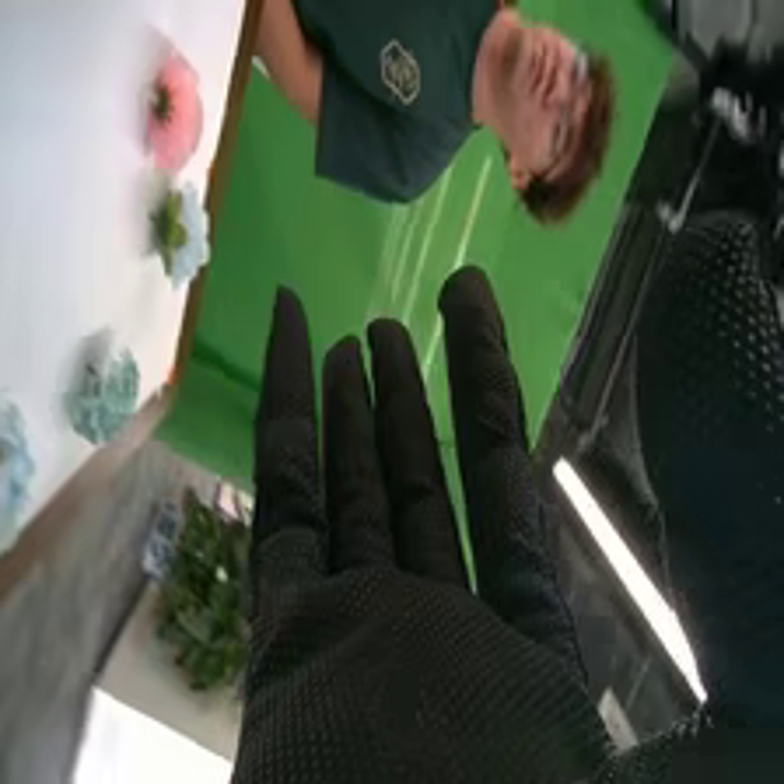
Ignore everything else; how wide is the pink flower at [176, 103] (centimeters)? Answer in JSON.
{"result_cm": 3.4}

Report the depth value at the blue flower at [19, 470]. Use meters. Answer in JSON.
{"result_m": 0.203}

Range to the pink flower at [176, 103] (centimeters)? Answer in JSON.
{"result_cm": 26.5}

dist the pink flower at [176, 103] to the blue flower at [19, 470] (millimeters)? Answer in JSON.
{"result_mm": 154}

